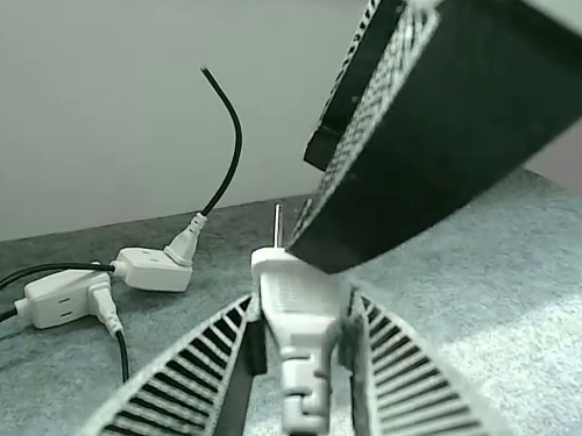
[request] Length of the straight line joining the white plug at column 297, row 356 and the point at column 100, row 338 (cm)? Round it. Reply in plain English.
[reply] The distance separating the white plug at column 297, row 356 and the point at column 100, row 338 is roughly 26 centimeters.
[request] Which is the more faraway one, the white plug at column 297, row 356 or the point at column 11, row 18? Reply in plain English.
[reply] For the white plug at column 297, row 356 versus the point at column 11, row 18, the deeper object is the point at column 11, row 18.
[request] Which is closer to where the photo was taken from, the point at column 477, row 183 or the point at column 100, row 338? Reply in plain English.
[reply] Of the point at column 100, row 338 and the point at column 477, row 183, the one nearer the lens is the point at column 477, row 183.
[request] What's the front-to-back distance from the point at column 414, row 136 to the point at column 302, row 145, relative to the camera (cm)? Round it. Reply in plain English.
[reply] In this image, the point at column 302, row 145 is behind the point at column 414, row 136 by roughly 48 centimeters.
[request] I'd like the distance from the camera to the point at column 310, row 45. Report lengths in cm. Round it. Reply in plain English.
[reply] The point at column 310, row 45 appears at a camera distance of 52 centimeters.
